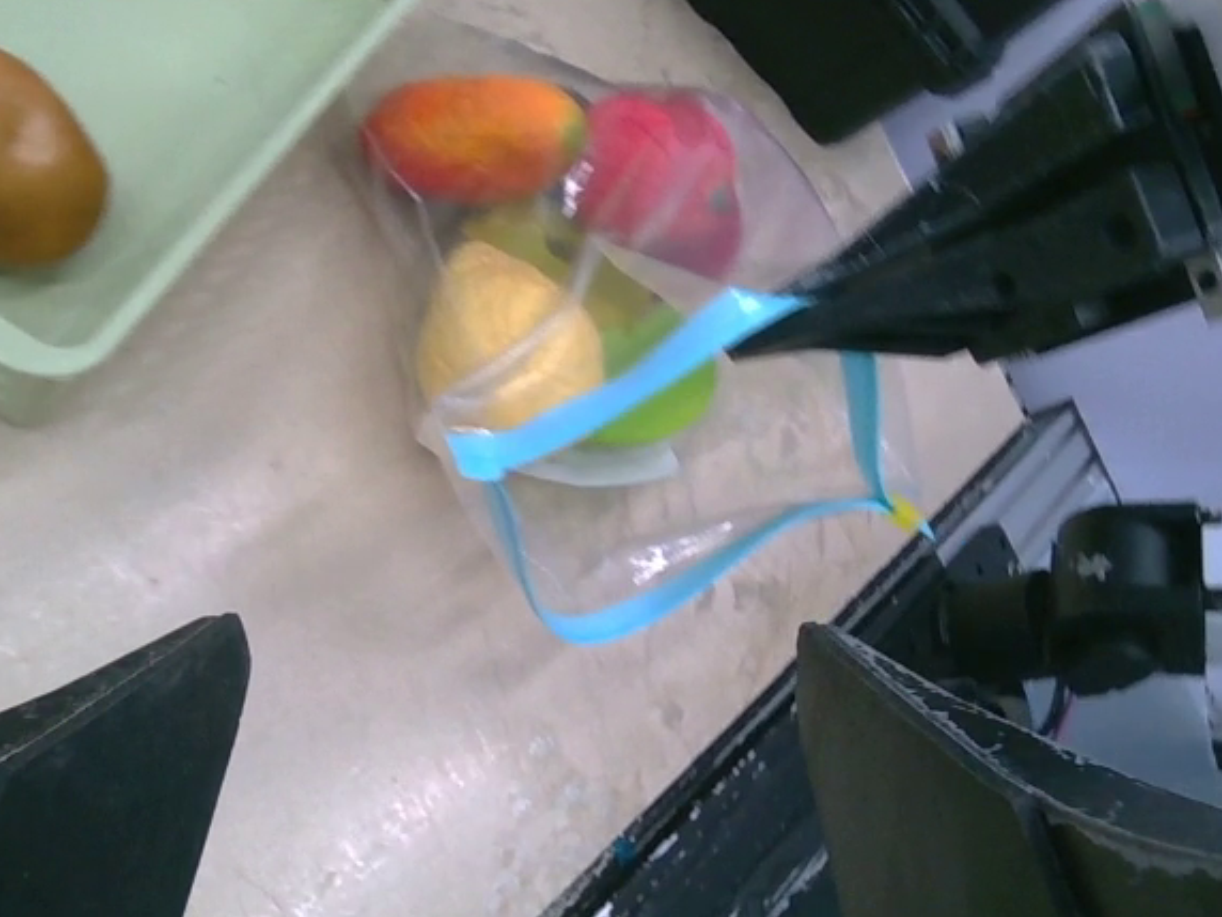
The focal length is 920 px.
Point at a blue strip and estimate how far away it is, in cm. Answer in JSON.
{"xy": [742, 311], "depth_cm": 26.1}
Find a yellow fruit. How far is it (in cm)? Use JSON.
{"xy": [479, 321], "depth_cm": 33.4}
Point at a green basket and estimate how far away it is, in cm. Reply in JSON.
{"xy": [195, 58], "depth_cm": 36.9}
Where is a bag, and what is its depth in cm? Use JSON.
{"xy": [605, 214], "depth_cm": 33.1}
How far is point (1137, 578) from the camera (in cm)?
44.4
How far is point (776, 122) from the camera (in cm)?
61.0
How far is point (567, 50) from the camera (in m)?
0.51
